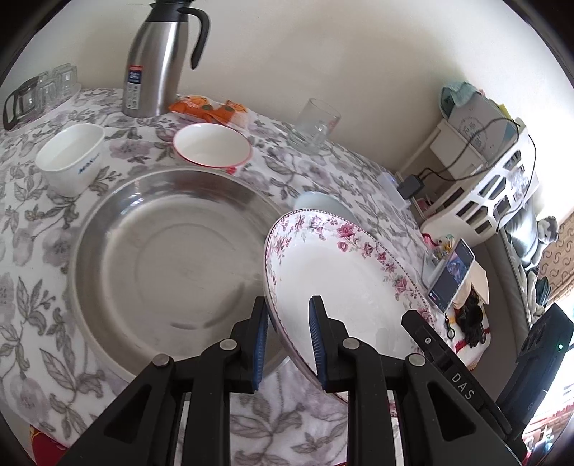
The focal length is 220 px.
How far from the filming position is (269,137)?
445 millimetres

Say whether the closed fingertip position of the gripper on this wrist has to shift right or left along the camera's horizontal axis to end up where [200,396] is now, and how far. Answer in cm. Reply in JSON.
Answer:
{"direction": "left", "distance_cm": 2.5}

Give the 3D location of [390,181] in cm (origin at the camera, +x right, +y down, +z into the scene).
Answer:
(28.3, -17.6, 53.5)

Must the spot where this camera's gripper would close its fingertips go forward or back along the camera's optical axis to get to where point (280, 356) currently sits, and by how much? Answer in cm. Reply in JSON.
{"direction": "forward", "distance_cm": 3.4}

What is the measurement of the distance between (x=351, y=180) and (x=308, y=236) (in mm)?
361

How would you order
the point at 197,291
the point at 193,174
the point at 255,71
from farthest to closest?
the point at 255,71 > the point at 193,174 > the point at 197,291

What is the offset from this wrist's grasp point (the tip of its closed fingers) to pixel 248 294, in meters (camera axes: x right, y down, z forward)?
(-0.038, 0.014, 0.087)

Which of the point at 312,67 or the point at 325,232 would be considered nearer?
the point at 325,232

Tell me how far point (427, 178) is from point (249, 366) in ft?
2.872

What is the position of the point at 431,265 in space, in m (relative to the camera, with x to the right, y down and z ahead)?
(0.360, 0.047, 0.461)

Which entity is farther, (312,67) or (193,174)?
(312,67)

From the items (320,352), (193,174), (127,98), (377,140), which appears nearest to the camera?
(320,352)

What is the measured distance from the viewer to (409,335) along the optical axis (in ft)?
0.556

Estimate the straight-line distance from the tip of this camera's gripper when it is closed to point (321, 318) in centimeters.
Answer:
3.6

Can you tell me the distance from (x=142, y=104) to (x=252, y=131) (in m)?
0.251

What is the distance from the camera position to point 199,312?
0.185 metres

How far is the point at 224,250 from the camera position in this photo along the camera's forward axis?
23.1cm

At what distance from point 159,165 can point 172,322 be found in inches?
9.56

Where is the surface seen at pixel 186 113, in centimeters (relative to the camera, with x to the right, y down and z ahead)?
(-19.8, -26.4, 34.6)

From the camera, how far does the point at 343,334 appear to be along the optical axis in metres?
0.087

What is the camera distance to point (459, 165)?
457mm

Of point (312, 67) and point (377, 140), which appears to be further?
point (377, 140)

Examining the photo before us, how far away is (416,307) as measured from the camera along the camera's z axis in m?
0.194

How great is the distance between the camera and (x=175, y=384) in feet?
0.198

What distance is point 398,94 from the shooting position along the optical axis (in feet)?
1.547

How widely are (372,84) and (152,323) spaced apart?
0.699 m

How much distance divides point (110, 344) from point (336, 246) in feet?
0.727
